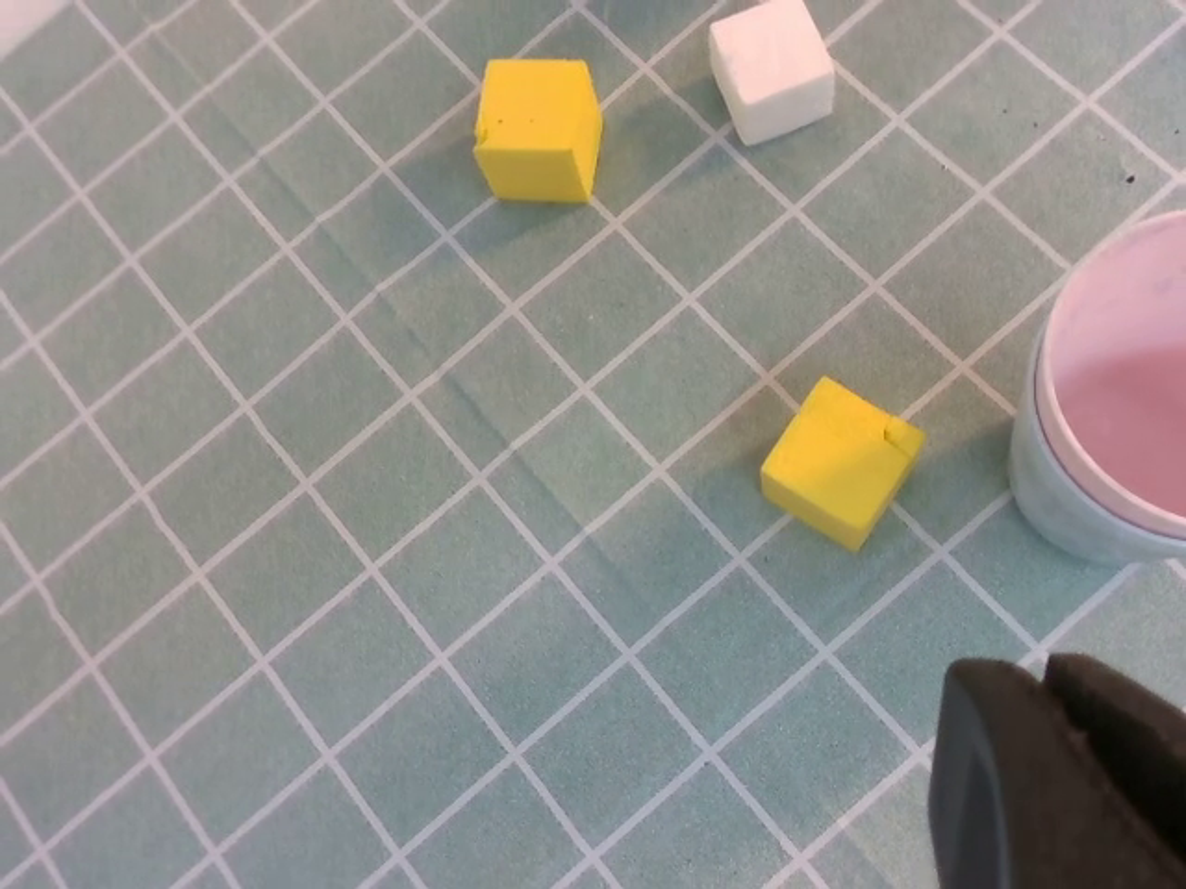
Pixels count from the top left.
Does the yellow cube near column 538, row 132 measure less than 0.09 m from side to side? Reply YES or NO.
YES
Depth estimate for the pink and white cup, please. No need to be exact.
0.35 m
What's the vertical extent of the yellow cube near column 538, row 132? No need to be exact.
0.04 m
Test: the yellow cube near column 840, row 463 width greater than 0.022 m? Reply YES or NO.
YES
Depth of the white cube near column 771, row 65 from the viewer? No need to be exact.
0.38 m
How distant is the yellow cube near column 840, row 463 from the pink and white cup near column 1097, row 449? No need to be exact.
0.08 m
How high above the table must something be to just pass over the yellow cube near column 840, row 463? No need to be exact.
0.04 m
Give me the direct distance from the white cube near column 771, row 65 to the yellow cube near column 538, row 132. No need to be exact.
0.08 m
